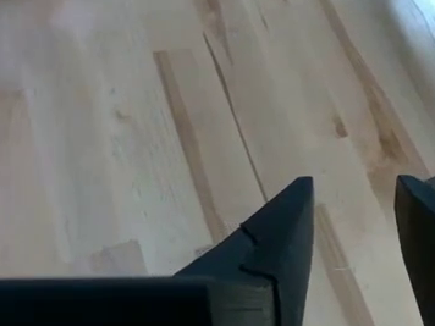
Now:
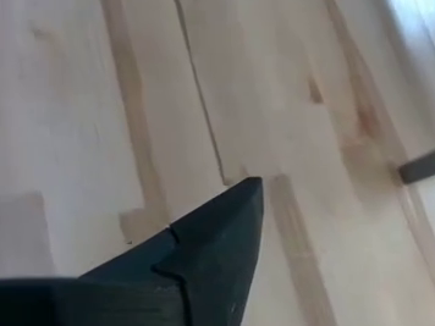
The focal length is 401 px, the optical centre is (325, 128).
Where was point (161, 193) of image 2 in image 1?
[224, 230]
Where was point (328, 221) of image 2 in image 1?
[361, 239]
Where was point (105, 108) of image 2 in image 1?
[174, 168]
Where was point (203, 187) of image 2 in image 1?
hidden
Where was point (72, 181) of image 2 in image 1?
[158, 229]
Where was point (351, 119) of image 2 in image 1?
[374, 146]
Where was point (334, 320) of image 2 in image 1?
[373, 322]
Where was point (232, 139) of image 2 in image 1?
[274, 179]
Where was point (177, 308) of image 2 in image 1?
on the gripper
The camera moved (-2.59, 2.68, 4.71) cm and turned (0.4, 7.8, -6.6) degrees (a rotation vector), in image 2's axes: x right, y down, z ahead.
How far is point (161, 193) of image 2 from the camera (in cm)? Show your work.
Same point in image 1: (224, 230)
Lens distortion: small
Without the rotation = (224, 230) rotated by (-0.4, -7.8, 6.6) degrees = (151, 222)
Disparity in y = 222 - 193 = 29 px
Pixels from centre = 222 - 128 = 94 px
Depth = (focal length * move down - pixels from centre * move ahead) / disparity = (401 * 2.68 - 94 * 4.71) / 29 = (1074.68 - 442.74) / 29 = 631.94 / 29 = 21.8 cm
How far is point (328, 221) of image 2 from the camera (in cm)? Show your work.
Same point in image 1: (361, 239)
Lens distortion: small
Without the rotation = (361, 239) rotated by (-0.4, -7.8, 6.6) degrees = (293, 242)
Disparity in x = 293 - 328 = -35 px
Pixels from centre = 293 - 325 = -32 px
Depth = (focal length * move right - pixels from centre * move ahead) / disparity = (401 * (-2.59) - (-32) * 4.71) / (-35) = (-1038.59 - (-150.72)) / (-35) = -887.87 / (-35) = 25.4 cm
